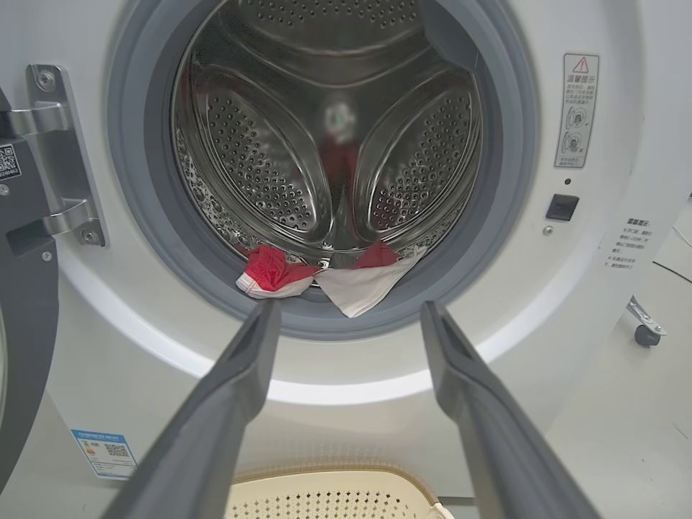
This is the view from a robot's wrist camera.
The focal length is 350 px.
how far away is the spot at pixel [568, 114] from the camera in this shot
It's 240 mm away.
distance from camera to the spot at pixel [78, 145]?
I'd estimate 262 mm.
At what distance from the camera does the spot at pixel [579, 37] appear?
It's roughly 216 mm from the lens.
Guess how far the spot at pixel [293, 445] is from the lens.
That's 412 mm.
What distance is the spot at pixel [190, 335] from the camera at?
Approximately 355 mm.
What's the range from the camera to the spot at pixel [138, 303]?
I'd estimate 336 mm.
